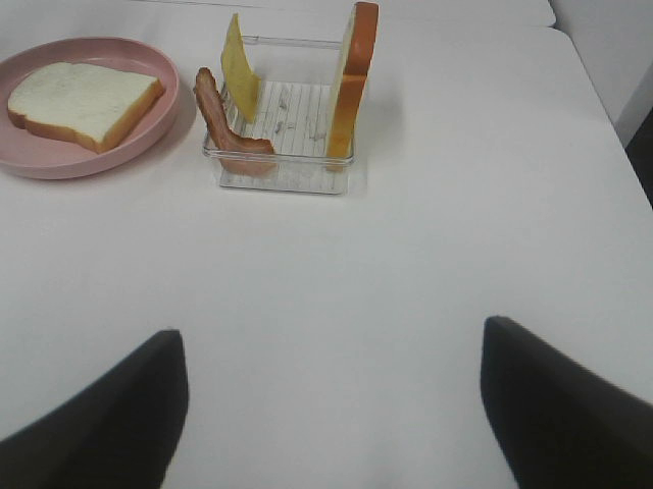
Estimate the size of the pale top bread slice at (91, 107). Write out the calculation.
True span ≈ 13.3 cm
Opposite edges: (13, 92), (141, 117)
Span in pixels = √((141 - 13)² + (117 - 92)²) = 130 px
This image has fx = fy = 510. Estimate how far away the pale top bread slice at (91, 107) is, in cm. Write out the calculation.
Distance from the camera = focal length × true span / span in pixels = 510 × 13.3 / 130 = 52.2 cm
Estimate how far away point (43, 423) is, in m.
0.079
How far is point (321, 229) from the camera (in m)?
0.448
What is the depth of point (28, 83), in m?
0.531
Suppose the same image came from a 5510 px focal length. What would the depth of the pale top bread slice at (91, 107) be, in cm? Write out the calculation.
Distance from the camera = focal length × true span / span in pixels = 5510 × 13.3 / 130 = 563.7 cm
